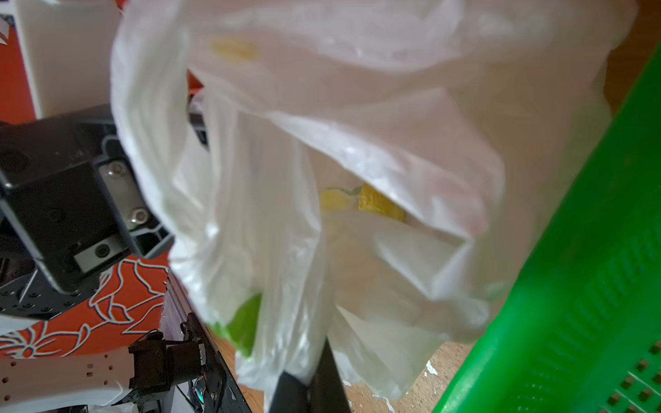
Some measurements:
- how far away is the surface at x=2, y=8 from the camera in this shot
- Approx. 3.6 inches
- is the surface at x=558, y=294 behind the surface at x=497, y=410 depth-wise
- Nope
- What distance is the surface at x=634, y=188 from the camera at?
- Approx. 4.1 inches
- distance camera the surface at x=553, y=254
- Approx. 4.5 inches
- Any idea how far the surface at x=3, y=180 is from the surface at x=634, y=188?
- Approx. 9.1 inches
